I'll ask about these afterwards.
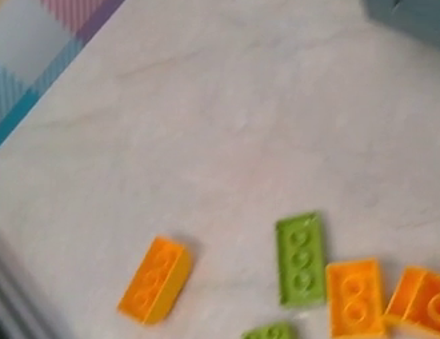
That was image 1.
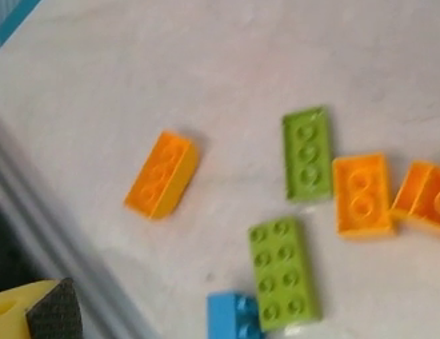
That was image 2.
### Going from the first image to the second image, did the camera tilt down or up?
Down

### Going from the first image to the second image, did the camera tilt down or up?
Down

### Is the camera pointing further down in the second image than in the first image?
Yes

